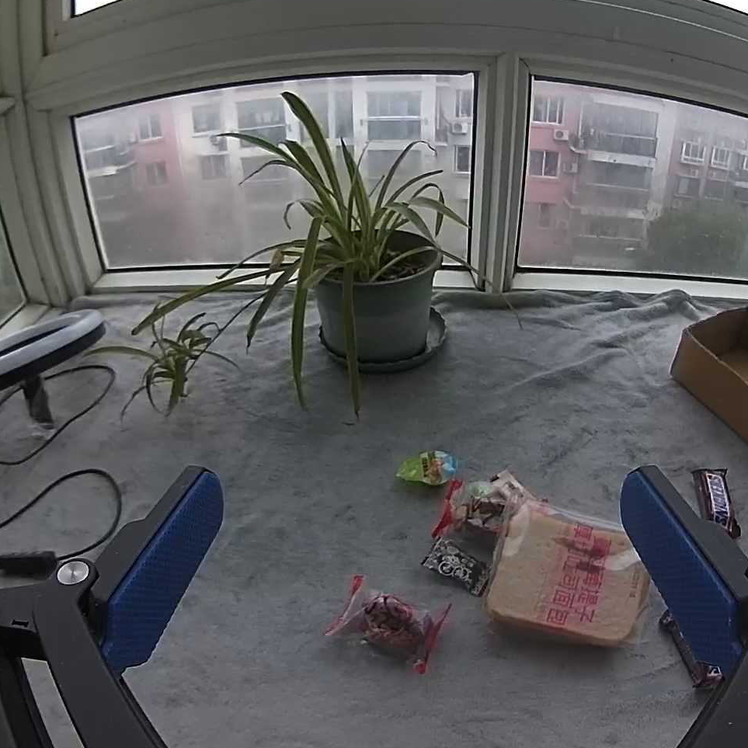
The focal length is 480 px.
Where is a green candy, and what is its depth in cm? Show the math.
Position in the image: (426, 466)
Edge pixels: (398, 468), (456, 468)
Apparent size = 456 - 398 = 58 px
Real size ≈ 5.0 cm
Distance = focal length × real size / apparent size = 480 × 5.0 / 58 = 41.4 cm
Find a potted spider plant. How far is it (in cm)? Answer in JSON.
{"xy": [373, 297], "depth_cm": 46.0}
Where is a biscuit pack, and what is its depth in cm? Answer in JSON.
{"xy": [566, 580], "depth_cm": 26.7}
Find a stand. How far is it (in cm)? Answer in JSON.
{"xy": [19, 352], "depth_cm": 37.2}
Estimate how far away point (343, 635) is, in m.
0.272
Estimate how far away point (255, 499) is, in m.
0.369
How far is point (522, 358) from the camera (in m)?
0.543
